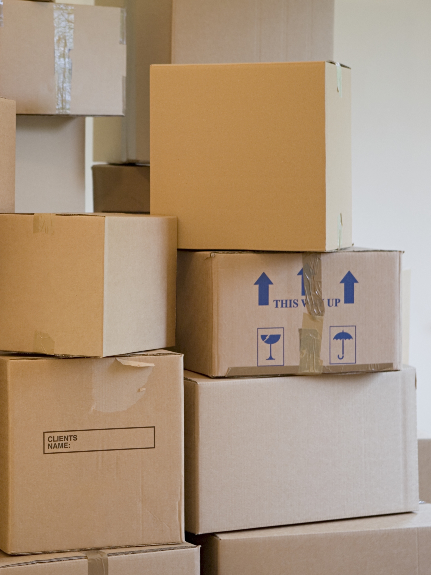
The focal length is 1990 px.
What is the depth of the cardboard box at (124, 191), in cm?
517.3
